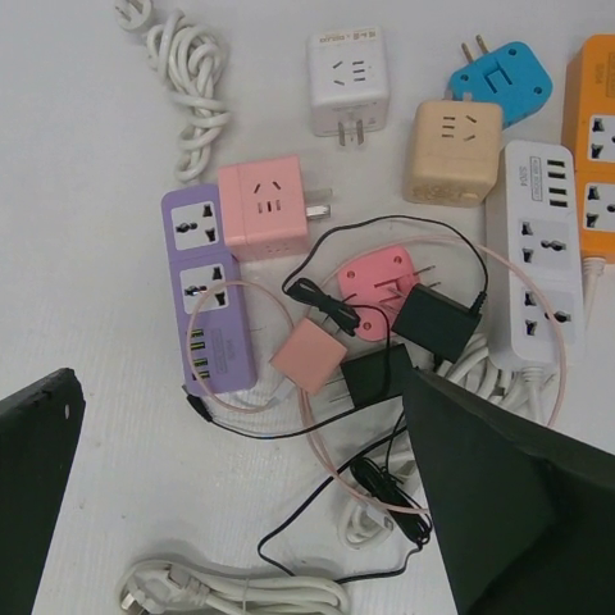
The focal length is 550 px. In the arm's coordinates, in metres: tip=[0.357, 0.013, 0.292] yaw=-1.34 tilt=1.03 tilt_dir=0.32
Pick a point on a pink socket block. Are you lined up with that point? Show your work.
Pink socket block: pixel (306, 359)
Where the gripper would land if lowered straight down: (302, 387)
Gap right in the image ≈ 0.004 m
Gap up in the image ≈ 0.020 m
Image right, in the arm's axes = (cos(yaw), sin(yaw)) = (cos(-1.34), sin(-1.34)) = (0.229, -0.973)
Image up, in the arm's axes = (-sin(yaw), cos(yaw)) = (0.973, 0.229)
Move = gap right × image right + gap up × image up = 0.004 × (0.229, -0.973) + 0.020 × (0.973, 0.229) = (0.020, 0.001) m
Target = tip + move = (0.357, 0.013) + (0.020, 0.001) = (0.377, 0.014) m
Length of the move = √(0.020² + 0.001²) = 0.02002 m
Lined up (within 0.02 m)? 0.02002 ≥ 0.02, so no
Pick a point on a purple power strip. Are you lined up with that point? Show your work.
Purple power strip: pixel (205, 265)
Where the gripper would land if lowered straight down: (302, 387)
Gap right in the image ≈ -0.071 m
Gap up in the image ≈ 0.091 m
Image right, in the arm's axes = (cos(yaw), sin(yaw)) = (cos(-1.34), sin(-1.34)) = (0.229, -0.973)
Image up, in the arm's axes = (-sin(yaw), cos(yaw)) = (0.973, 0.229)
Move = gap right × image right + gap up × image up = -0.071 × (0.229, -0.973) + 0.091 × (0.973, 0.229) = (0.072, 0.090) m
Target = tip + move = (0.357, 0.013) + (0.072, 0.090) = (0.429, 0.103) m
Length of the move = √(0.072² + 0.090²) = 0.115 m
Lined up (within 0.02 m)? 0.115 ≥ 0.02, so no
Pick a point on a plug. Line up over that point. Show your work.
Plug: pixel (502, 80)
Where the gripper would land if lowered straight down: (302, 387)
Gap right in the image ≈ 0.153 m
Gap up in the image ≈ 0.226 m
Image right, in the arm's axes = (cos(yaw), sin(yaw)) = (cos(-1.34), sin(-1.34)) = (0.229, -0.973)
Image up, in the arm's axes = (-sin(yaw), cos(yaw)) = (0.973, 0.229)
Move = gap right × image right + gap up × image up = 0.153 × (0.229, -0.973) + 0.226 × (0.973, 0.229) = (0.255, -0.097) m
Target = tip + move = (0.357, 0.013) + (0.255, -0.097) = (0.612, -0.084) m
Length of the move = √(0.255² + (-0.097)²) = 0.273 m
Lined up before the move (within 0.02 m)? 0.273 ≥ 0.02, so no
